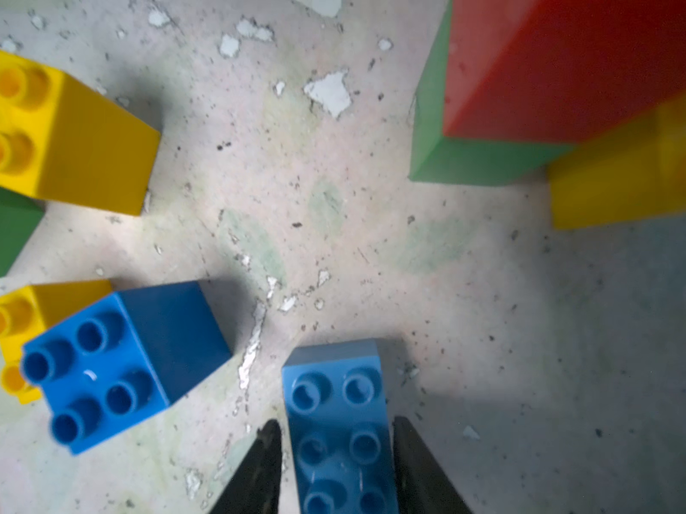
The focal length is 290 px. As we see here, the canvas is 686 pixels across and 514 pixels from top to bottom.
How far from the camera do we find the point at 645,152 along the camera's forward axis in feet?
0.243

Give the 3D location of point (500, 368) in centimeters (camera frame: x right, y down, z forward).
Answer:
(5.7, 3.8, 10.7)

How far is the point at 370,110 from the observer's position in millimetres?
109

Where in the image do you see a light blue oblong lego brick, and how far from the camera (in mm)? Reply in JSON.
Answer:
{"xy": [337, 401], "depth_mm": 85}

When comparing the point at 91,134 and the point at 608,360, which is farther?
the point at 608,360

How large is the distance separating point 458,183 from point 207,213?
9.4cm

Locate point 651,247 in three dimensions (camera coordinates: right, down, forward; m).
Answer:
(0.108, -0.003, 0.107)

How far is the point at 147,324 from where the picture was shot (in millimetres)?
76

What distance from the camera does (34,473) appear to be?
11.1 cm

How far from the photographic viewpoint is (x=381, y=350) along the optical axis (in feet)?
0.354

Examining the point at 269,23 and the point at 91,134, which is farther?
the point at 269,23

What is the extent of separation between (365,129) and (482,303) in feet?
0.240

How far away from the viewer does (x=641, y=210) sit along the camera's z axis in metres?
0.077

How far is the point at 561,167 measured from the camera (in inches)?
3.98

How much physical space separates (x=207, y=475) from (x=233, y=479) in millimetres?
59

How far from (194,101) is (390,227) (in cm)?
8.7

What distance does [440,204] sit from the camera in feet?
0.355

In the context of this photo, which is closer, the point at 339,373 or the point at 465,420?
the point at 339,373
